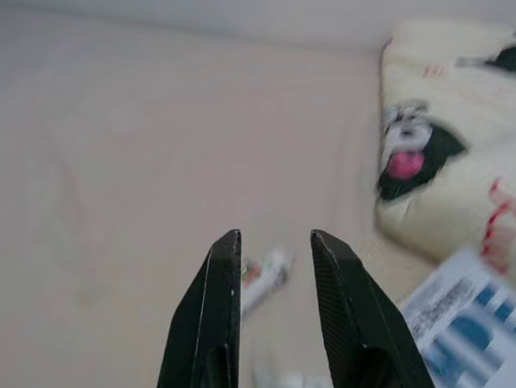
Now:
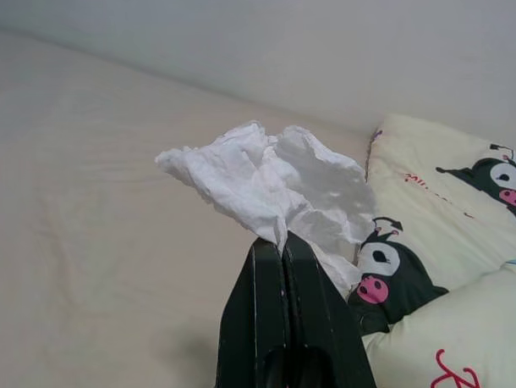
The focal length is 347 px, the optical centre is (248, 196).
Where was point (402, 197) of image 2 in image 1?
[423, 87]
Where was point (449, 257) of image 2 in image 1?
[486, 126]
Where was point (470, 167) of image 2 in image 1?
[494, 59]
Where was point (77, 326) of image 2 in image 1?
[94, 231]
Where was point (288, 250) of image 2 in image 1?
on the gripper
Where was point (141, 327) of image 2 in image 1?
[162, 225]
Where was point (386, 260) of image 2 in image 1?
[414, 137]
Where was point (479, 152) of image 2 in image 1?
[499, 41]
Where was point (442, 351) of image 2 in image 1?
[497, 184]
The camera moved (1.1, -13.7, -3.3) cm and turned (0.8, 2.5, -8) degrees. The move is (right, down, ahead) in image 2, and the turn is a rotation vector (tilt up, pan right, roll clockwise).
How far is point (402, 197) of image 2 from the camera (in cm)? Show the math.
Same point in image 1: (423, 87)
Lens distortion: small
Without the rotation = (423, 87) rotated by (-0.8, -2.5, 8) degrees = (417, 118)
Disparity in y = 118 - 197 = -79 px
Pixels from centre = 118 - 196 = -78 px
Depth = (focal length × move down - pixels from centre × move ahead) / disparity = (347 × (-13.7) - (-78) × (-3.3)) / (-79) = (-4753.9 - 257.4) / (-79) = -5011.3 / (-79) = 63.4 cm
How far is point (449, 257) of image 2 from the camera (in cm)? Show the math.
Same point in image 1: (486, 126)
Lens distortion: small
Without the rotation = (486, 126) rotated by (-0.8, -2.5, 8) degrees = (471, 165)
Disparity in y = 165 - 257 = -92 px
Pixels from centre = 165 - 196 = -31 px
Depth = (focal length × move down - pixels from centre × move ahead) / disparity = (347 × (-13.7) - (-31) × (-3.3)) / (-92) = (-4753.9 - 102.3) / (-92) = -4856.2 / (-92) = 52.8 cm
